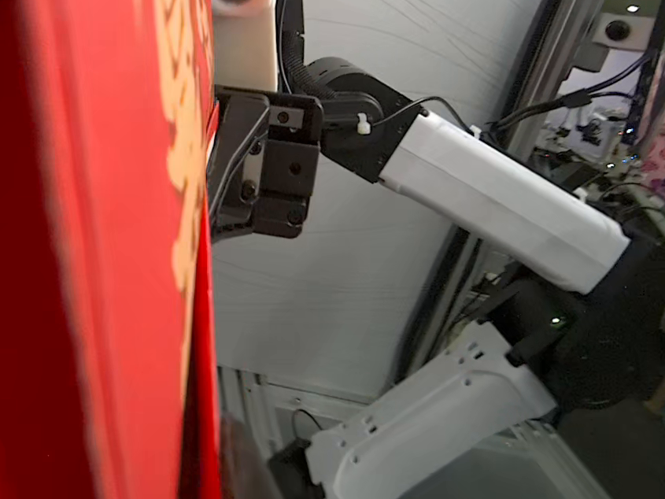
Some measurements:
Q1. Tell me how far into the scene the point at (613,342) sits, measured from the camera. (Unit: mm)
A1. 475mm

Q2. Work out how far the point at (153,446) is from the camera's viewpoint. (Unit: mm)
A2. 69mm

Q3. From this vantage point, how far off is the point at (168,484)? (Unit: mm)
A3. 74mm

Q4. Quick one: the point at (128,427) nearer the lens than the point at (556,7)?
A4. yes

